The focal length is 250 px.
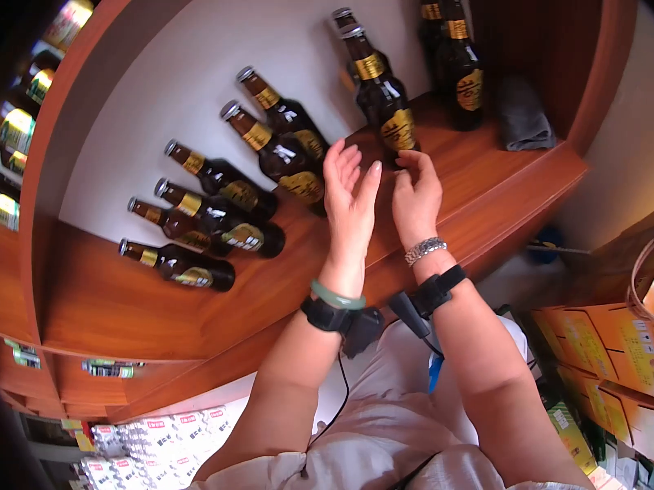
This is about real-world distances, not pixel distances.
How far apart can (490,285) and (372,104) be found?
39.37 inches

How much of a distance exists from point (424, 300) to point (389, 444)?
0.650 ft

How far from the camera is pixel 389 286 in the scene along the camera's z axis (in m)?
0.382

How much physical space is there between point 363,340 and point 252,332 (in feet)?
0.859

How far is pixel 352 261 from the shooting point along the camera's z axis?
300 millimetres

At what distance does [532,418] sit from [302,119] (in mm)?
499

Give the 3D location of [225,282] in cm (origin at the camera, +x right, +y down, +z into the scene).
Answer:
(-21.8, 7.8, 50.4)

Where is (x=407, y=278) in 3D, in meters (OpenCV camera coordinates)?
(0.125, 0.053, 0.375)

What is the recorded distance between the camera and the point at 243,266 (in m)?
0.521

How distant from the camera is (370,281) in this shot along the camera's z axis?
390 millimetres

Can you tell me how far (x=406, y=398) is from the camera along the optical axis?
40.7 cm

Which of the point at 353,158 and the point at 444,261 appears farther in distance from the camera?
the point at 353,158

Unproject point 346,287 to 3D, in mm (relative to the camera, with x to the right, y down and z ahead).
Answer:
(23, 53, 306)

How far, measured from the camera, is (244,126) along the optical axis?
0.868 feet

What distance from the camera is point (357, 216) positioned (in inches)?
11.29

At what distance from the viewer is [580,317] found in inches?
10.90

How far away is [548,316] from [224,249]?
84.7 cm

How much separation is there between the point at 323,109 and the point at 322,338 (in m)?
0.392

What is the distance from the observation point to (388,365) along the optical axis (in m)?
0.490
